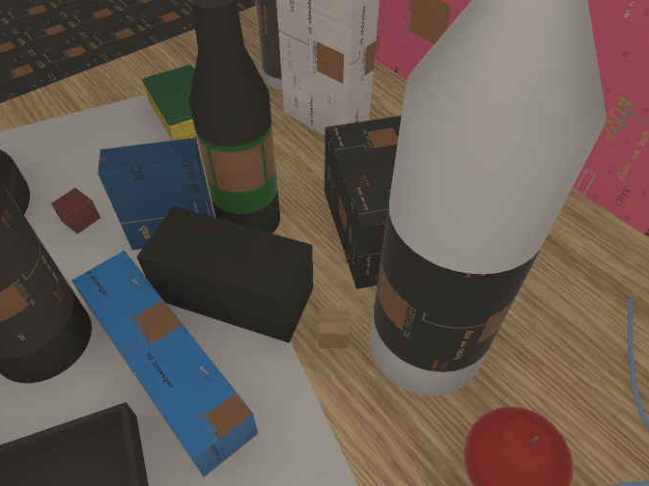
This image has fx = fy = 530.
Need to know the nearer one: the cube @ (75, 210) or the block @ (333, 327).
the block
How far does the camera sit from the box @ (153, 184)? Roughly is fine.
around 0.42 metres
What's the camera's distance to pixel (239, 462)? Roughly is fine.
around 0.37 metres
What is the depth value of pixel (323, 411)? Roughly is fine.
around 0.39 metres
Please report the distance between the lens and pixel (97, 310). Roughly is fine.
around 0.39 metres
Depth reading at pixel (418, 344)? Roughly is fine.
around 0.35 metres
